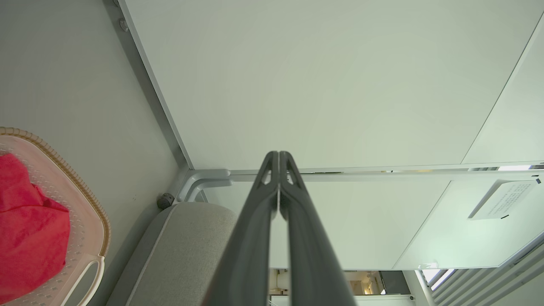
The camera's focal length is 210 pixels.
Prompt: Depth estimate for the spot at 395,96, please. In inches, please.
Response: 26.3 in or so.

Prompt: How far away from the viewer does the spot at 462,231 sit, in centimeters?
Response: 115.0 cm, roughly.

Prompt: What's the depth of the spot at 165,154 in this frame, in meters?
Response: About 0.845 m.

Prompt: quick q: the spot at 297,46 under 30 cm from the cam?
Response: Nope

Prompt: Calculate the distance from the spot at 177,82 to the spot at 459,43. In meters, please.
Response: It comes to 0.842 m.

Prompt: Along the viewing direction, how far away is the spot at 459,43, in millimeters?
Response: Close to 555 mm.

